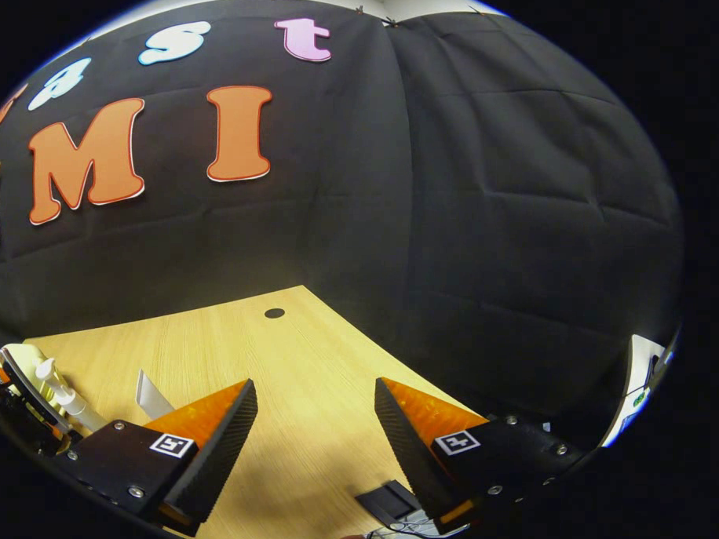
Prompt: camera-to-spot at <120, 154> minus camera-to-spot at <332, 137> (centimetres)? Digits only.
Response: -34.8

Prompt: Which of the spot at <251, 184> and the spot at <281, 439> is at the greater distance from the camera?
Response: spot at <251, 184>

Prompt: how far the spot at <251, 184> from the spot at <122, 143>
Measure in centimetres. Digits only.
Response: 37.4

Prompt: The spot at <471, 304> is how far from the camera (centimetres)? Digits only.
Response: 68.9

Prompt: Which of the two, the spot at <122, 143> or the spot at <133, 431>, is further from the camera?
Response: spot at <122, 143>

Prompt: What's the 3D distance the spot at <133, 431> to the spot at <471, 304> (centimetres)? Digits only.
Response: 76.8

